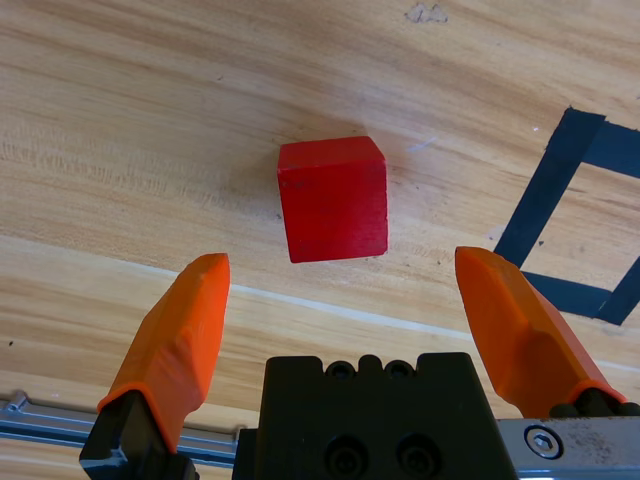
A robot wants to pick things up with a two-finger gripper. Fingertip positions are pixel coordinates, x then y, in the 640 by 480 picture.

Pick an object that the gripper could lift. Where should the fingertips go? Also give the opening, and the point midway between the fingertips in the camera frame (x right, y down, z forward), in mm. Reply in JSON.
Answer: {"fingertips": [[260, 196], [399, 181]], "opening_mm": 63, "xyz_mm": [5, -24, 177]}

